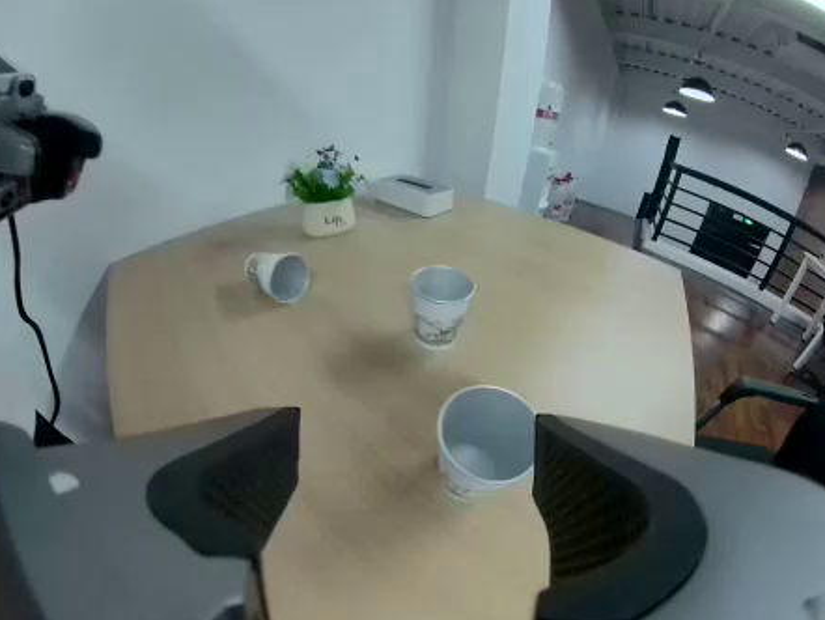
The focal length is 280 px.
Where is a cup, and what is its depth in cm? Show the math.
Location: (441, 290)
Endpoints: (444, 267), (444, 348)
Apparent size = 348 − 267 = 81 px
True size ≈ 9.9 cm
Distance from the camera = focal length × true size / apparent size = 280 × 9.9 / 81 = 34.2 cm
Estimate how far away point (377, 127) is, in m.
0.940
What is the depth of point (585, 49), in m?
2.714
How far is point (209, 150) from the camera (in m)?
0.585
